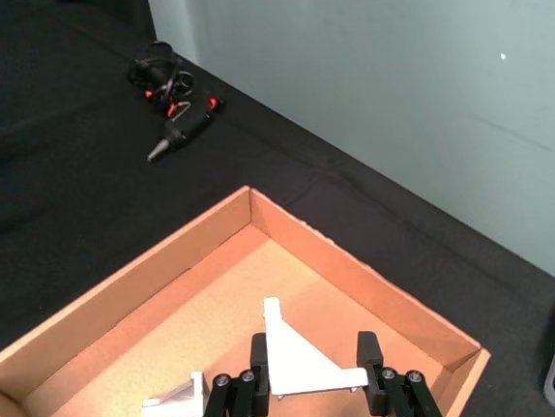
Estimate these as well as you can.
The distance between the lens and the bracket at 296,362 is 5.6 inches.
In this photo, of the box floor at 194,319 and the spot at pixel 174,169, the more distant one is the spot at pixel 174,169.
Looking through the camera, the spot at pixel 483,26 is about 19.1 inches away.
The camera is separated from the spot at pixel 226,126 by 16.5 inches.
